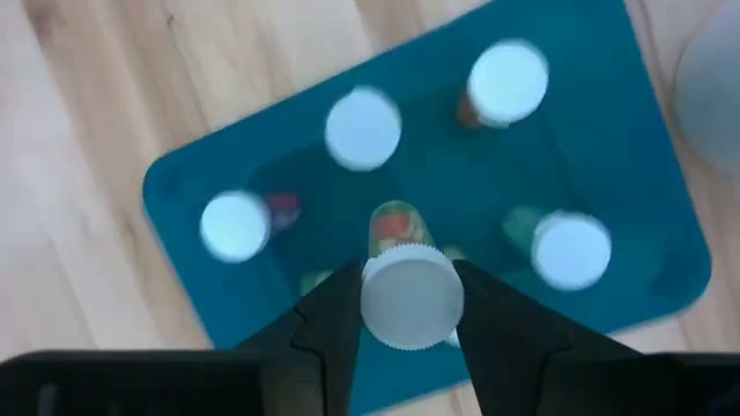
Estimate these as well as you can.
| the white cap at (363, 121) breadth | 3 centimeters |
